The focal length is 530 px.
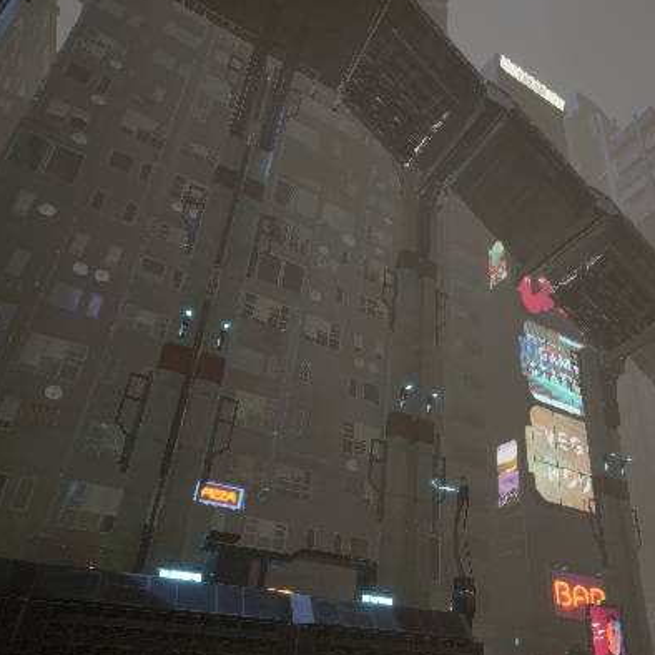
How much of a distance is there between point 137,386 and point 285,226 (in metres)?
13.9

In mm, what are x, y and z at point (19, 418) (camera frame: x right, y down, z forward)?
(-12256, 3829, 22836)

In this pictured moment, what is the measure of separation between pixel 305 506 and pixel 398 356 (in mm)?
8855

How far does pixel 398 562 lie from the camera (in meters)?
18.8

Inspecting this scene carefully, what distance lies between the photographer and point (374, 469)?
2824 centimetres

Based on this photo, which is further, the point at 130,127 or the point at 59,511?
the point at 130,127

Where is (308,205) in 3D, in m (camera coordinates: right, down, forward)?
(-0.98, -7.60, 35.97)

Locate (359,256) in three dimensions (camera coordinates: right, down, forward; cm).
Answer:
(230, -441, 3559)

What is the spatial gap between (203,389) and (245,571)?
6.39 meters

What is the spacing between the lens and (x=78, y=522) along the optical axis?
21781mm

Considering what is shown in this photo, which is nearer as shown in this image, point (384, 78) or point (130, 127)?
point (384, 78)

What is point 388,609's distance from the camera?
47.5ft

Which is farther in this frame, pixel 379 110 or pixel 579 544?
pixel 579 544

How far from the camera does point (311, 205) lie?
36111 mm

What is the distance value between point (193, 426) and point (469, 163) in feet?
62.3

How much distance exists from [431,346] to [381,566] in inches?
412

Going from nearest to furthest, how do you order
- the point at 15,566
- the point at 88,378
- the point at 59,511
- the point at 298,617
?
the point at 15,566 < the point at 298,617 < the point at 59,511 < the point at 88,378

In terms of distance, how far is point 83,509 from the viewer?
21925 millimetres

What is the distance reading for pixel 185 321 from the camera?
65.6ft

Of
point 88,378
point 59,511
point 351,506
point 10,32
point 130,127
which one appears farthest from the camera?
point 10,32

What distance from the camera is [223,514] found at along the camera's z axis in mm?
24052

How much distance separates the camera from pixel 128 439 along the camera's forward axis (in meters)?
17.6

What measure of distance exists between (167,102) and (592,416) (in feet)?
101
